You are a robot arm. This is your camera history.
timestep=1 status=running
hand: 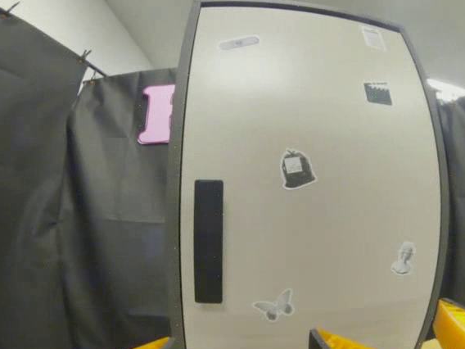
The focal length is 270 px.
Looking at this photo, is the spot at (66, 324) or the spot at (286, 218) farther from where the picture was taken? the spot at (66, 324)
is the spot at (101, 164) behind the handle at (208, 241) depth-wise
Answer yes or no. yes
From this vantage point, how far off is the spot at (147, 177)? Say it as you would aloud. one hundred fifteen centimetres
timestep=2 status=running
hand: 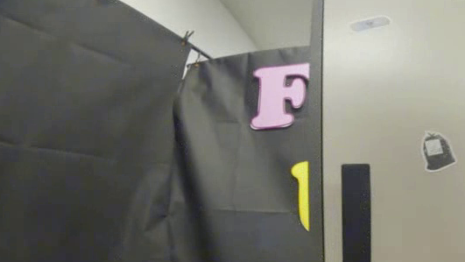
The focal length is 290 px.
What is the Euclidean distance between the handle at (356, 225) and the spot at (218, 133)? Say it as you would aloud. one hundred seven centimetres
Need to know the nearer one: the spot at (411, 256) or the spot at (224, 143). the spot at (411, 256)
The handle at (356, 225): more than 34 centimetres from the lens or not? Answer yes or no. no
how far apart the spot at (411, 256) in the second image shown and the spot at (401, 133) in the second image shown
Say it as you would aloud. seventeen centimetres
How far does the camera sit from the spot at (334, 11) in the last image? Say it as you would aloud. thirty-nine centimetres
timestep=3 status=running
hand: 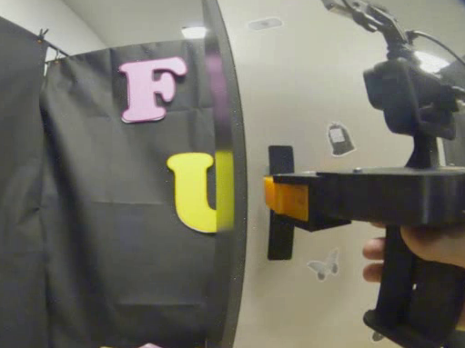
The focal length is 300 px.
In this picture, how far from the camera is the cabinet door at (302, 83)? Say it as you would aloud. forty-two centimetres
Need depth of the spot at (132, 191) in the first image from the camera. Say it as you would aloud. one hundred ten centimetres
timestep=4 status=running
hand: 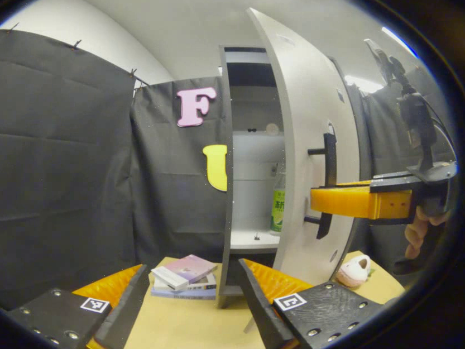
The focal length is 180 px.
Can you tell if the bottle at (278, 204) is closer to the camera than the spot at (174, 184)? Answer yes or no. yes
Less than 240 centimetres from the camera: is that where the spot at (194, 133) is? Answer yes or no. yes
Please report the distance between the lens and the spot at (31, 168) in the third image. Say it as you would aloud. ninety-seven centimetres
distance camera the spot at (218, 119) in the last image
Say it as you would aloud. one hundred thirty-four centimetres
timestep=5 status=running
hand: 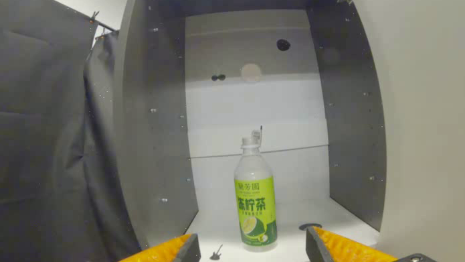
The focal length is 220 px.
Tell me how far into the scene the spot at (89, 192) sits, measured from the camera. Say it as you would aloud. ninety-three centimetres
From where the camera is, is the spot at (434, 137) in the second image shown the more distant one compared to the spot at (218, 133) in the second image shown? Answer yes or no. no
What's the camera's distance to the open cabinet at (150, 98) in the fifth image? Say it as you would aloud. thirty-seven centimetres
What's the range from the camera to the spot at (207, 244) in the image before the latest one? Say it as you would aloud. one hundred sixteen centimetres
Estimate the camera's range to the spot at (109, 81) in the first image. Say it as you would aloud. one hundred thirty-two centimetres
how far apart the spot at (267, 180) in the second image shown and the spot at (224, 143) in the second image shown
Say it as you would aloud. twenty-eight centimetres
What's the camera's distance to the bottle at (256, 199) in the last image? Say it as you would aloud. thirty-five centimetres
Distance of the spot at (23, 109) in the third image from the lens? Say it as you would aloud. ninety-nine centimetres
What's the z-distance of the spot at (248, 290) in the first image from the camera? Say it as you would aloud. twenty-eight centimetres
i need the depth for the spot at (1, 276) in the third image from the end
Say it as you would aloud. seventy centimetres
